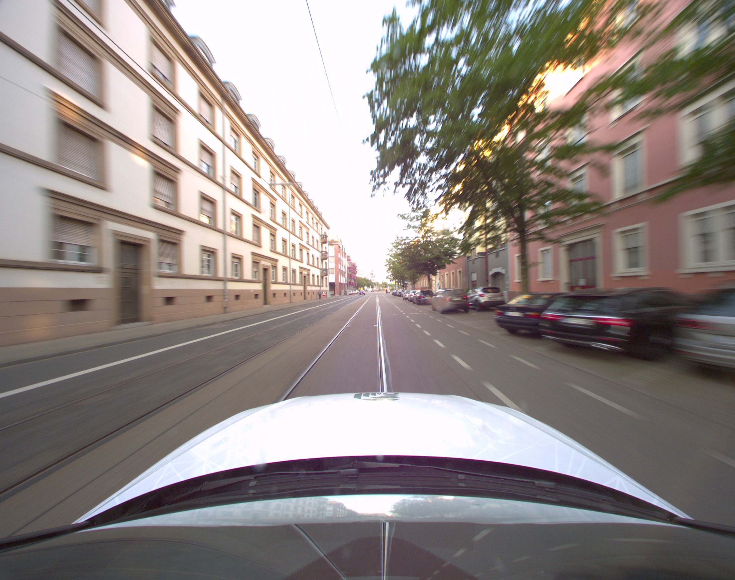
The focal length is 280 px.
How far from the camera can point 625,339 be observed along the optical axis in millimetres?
5317

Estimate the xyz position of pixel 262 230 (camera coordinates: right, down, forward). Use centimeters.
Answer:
(-1020, -530, 2540)

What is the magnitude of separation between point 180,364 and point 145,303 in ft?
30.2

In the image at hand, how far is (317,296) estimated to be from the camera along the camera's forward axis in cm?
4864

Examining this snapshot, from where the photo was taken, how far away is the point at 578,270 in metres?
15.0

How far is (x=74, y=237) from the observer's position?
9.70 meters

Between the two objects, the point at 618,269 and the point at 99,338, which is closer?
the point at 99,338

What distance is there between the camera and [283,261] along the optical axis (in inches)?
1221

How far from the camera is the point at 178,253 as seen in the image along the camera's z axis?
14689 millimetres

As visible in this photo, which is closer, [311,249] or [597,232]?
[597,232]

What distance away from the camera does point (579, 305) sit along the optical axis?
601 cm

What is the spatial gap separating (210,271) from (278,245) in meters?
12.1

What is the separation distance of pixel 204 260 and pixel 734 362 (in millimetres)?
20736

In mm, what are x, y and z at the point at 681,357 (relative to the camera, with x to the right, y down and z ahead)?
(5115, 1129, 4552)

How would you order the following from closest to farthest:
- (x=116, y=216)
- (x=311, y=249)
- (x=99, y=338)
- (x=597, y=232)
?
1. (x=99, y=338)
2. (x=116, y=216)
3. (x=597, y=232)
4. (x=311, y=249)

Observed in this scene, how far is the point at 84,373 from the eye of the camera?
538 centimetres

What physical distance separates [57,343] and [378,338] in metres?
9.85

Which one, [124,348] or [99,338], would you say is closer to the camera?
[124,348]

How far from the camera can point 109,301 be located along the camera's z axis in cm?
1080

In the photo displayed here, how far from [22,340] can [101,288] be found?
279 centimetres

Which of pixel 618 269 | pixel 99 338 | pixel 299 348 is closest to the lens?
pixel 299 348

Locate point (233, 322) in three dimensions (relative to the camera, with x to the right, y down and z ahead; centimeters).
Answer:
(-747, 180, 1476)

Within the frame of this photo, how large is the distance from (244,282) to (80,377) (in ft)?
57.5
